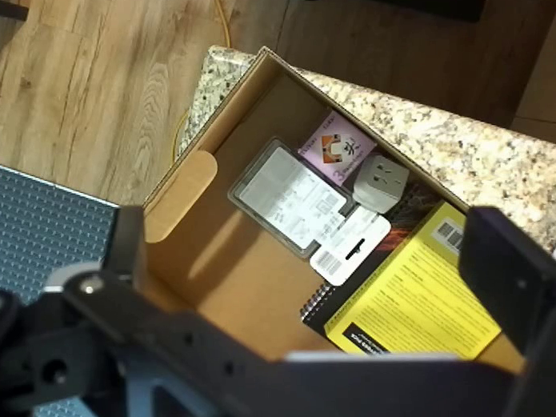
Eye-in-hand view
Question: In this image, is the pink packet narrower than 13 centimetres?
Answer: Yep

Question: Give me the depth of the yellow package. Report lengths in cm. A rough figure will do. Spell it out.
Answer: Sixty-seven centimetres

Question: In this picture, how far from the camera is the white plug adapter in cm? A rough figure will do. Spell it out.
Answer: Sixty-five centimetres

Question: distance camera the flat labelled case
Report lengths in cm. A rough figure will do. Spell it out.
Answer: Seventy centimetres

